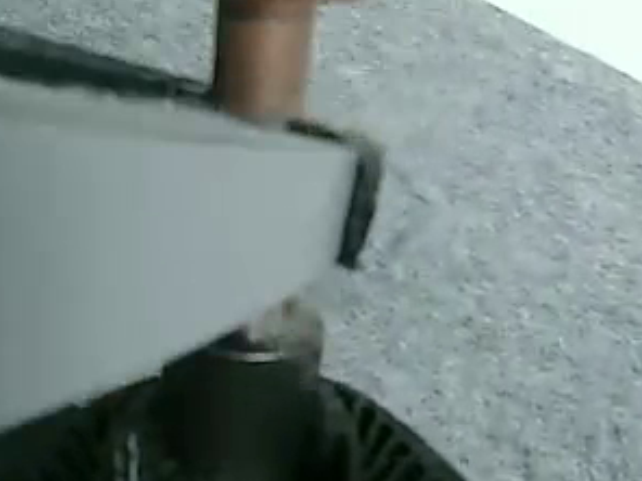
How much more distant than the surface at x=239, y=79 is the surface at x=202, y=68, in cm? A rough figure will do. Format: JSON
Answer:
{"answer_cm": 25}
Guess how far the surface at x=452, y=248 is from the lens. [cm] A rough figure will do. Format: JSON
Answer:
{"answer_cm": 31}
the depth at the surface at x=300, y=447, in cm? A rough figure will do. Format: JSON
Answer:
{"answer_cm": 12}
